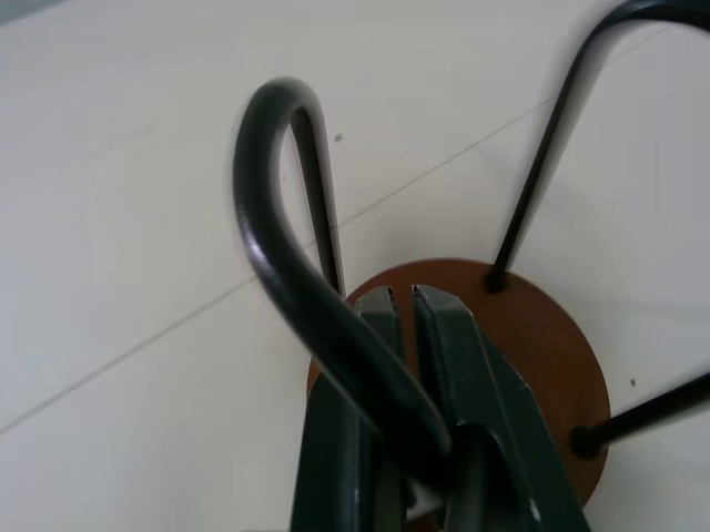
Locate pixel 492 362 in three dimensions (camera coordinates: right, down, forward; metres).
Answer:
(0.021, 0.015, 0.067)

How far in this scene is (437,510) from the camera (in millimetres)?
68

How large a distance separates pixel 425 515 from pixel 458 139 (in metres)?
0.24

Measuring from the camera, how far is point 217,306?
0.749ft

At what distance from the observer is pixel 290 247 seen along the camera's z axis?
61 millimetres

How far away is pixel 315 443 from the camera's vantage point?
2.48 inches

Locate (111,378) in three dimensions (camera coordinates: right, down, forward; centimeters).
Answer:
(-12.2, 5.6, 21.7)

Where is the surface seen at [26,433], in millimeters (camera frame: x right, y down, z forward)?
(-160, 81, 210)

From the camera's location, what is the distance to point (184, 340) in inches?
8.69

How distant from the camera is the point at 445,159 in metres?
0.26

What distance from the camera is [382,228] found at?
23.9 cm

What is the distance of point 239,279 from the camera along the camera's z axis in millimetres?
236

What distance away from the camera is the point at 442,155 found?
265 millimetres
